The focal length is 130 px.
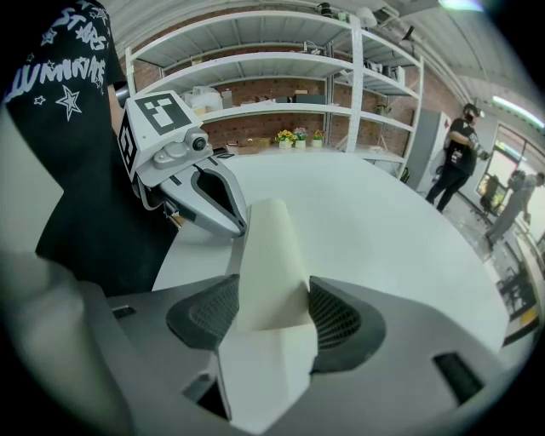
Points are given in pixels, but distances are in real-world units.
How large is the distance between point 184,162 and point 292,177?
0.894 feet

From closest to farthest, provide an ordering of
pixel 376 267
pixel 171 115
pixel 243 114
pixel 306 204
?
pixel 171 115 < pixel 376 267 < pixel 306 204 < pixel 243 114

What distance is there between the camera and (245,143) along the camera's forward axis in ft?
3.95

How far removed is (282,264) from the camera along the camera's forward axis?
0.12 metres

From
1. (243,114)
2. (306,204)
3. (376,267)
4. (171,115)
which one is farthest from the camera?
(243,114)

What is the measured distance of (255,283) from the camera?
11.0 cm

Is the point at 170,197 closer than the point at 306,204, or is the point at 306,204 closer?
the point at 170,197

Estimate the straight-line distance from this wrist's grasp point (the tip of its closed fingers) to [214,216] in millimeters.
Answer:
83

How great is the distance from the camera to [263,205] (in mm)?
181

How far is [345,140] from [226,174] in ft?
4.66

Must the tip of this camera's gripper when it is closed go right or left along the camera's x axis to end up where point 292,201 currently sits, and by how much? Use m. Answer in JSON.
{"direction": "right", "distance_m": 0.043}

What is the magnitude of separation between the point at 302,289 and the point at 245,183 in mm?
296

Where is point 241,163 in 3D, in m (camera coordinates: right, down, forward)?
(-0.130, -0.206, 0.475)

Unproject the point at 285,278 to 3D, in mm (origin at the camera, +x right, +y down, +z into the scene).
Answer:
(10, 58, 111)

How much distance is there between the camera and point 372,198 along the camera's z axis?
0.25 metres

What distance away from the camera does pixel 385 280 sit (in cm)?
12.1

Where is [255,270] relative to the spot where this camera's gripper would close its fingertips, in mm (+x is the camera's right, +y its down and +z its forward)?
(-12, 1, 12)

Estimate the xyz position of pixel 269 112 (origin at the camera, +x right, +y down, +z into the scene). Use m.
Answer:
(-0.063, -1.257, 1.327)

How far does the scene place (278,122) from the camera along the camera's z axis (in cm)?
141.7

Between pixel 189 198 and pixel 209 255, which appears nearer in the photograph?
pixel 189 198

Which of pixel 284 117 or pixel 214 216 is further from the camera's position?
pixel 284 117

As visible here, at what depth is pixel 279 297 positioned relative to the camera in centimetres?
9.9

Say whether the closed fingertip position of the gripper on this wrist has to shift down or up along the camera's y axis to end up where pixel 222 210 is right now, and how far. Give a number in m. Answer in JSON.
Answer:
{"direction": "up", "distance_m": 0.058}

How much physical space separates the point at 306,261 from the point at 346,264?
0.05 m

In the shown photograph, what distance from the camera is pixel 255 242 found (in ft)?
0.46

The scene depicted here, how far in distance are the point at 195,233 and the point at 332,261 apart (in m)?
0.22

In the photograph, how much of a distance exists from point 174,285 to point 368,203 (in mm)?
372
